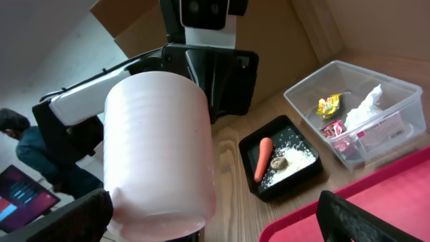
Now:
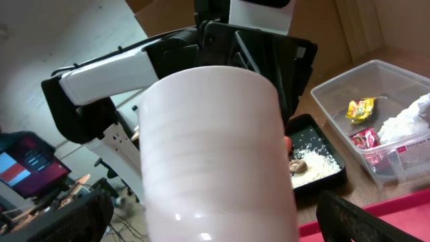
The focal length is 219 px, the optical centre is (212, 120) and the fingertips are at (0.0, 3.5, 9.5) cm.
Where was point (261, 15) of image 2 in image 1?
[207, 36]
